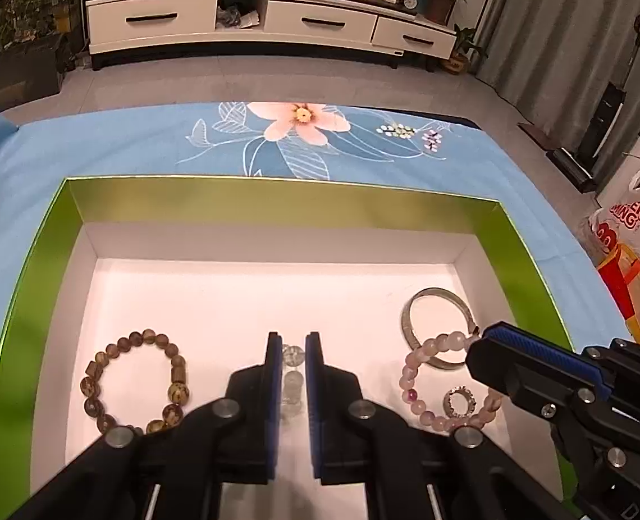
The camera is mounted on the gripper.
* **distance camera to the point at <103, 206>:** 16 cm.
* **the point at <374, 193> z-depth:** 19 cm.
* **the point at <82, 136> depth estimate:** 27 cm.
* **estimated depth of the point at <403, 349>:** 21 cm.
